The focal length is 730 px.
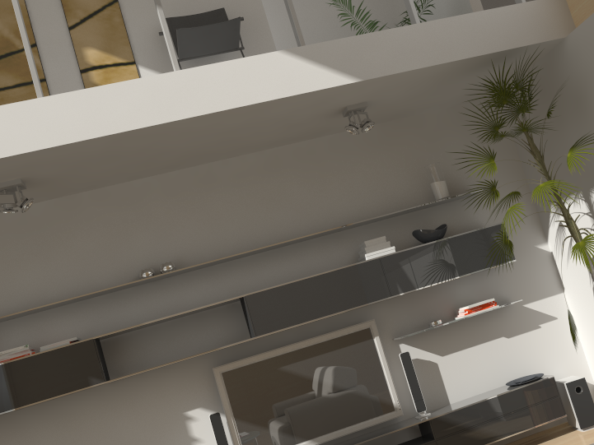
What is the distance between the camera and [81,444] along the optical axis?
4981 mm

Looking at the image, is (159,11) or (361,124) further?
(361,124)

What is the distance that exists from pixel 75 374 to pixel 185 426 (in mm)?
847

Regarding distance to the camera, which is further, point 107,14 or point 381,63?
point 107,14

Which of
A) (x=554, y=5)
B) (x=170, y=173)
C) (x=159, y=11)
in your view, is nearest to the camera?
(x=159, y=11)

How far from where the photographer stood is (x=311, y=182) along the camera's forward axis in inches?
220

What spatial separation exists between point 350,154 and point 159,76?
1.79 metres

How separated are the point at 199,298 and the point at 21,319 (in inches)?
47.2

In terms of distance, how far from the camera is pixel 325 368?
206 inches

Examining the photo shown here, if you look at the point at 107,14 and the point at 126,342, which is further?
the point at 107,14

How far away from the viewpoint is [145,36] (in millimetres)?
5618

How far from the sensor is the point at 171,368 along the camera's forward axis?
5163 millimetres

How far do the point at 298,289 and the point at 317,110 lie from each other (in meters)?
1.24

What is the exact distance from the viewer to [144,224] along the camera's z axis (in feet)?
17.5

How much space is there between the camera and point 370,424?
5195 mm

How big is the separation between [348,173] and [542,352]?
2072mm

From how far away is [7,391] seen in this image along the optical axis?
15.4 feet

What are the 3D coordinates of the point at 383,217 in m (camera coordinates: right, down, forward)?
(0.65, -0.04, 5.48)

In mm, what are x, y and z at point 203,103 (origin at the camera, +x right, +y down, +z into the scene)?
(-552, -712, 4432)

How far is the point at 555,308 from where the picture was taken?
5.68m

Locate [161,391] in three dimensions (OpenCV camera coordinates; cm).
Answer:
(-94, 118, 512)

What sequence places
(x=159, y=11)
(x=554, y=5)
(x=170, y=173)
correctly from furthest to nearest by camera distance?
(x=170, y=173) > (x=554, y=5) > (x=159, y=11)

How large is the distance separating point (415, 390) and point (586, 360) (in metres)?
1.49
